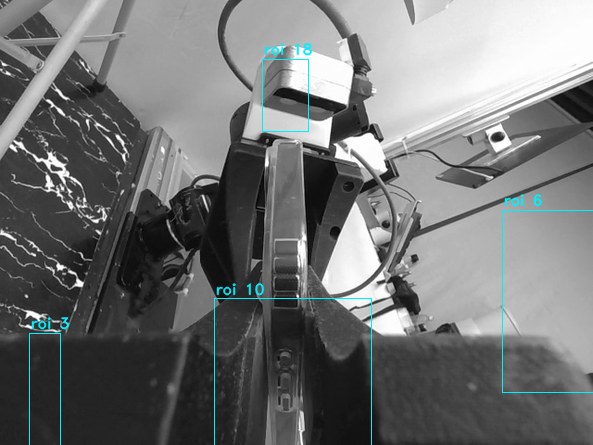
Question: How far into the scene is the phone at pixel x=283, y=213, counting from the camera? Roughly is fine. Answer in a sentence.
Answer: The phone at pixel x=283, y=213 has a depth from the camera of 0.1 m.

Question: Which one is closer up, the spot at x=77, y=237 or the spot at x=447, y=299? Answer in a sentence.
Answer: Of the spot at x=77, y=237 and the spot at x=447, y=299, the camera is closer to the spot at x=77, y=237.

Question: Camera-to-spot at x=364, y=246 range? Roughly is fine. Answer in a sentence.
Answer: The estimated depth of the spot at x=364, y=246 from the camera is 2.8 m.

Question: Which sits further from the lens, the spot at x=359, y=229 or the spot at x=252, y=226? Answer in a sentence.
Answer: Depth comparison of the spot at x=252, y=226 and the spot at x=359, y=229: the farther is the spot at x=359, y=229.

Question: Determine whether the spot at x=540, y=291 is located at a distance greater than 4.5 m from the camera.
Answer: no

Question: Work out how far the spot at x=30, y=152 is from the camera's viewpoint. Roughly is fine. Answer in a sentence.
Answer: The distance from the camera to the spot at x=30, y=152 is 0.4 m.

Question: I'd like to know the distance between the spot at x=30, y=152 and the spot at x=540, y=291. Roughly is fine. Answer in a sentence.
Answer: The distance separating the spot at x=30, y=152 and the spot at x=540, y=291 is roughly 2.8 m.

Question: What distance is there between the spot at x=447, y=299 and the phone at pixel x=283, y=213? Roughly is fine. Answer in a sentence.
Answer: Measured in 3D, the distance from the spot at x=447, y=299 to the phone at pixel x=283, y=213 is 2.7 m.

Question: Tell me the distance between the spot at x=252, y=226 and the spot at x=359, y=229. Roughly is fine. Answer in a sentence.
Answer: The segment joining the spot at x=252, y=226 and the spot at x=359, y=229 has a length of 2.7 m.

